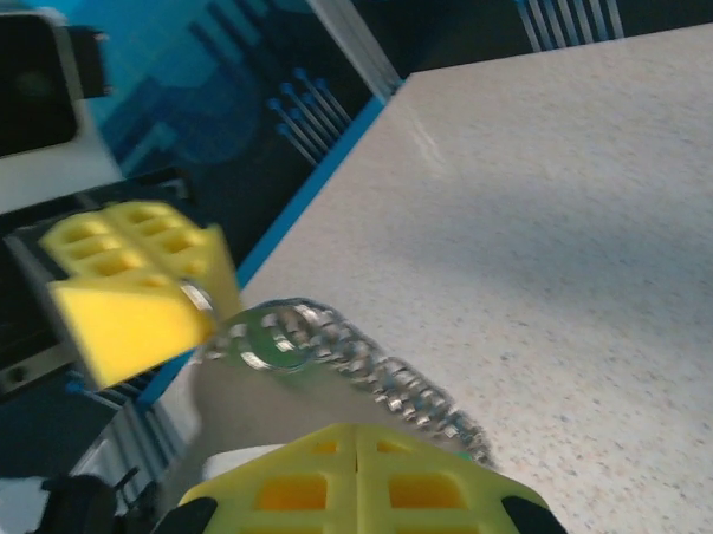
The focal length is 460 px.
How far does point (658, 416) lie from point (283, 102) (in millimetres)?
706

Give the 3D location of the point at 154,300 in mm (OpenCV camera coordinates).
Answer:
(-53, 9, 120)

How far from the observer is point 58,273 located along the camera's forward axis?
125mm

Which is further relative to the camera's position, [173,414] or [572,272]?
[173,414]

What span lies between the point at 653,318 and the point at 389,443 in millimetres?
341

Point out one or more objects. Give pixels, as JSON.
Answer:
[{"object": "keyring", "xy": [267, 349]}, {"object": "beaded chain", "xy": [384, 384]}]

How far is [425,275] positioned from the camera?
0.514m

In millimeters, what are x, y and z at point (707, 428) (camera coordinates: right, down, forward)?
(219, 101, 286)

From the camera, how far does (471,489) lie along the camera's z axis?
6.5 cm

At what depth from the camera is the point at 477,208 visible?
1.736ft

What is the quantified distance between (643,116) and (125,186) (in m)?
0.491

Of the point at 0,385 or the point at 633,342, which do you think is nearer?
the point at 0,385

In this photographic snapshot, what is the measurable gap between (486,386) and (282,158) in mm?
575

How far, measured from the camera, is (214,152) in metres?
0.750

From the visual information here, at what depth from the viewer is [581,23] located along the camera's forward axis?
1.878 ft

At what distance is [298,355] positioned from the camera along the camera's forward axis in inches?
5.18

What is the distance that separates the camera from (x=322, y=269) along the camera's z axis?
0.639m

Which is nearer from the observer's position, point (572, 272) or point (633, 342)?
point (633, 342)
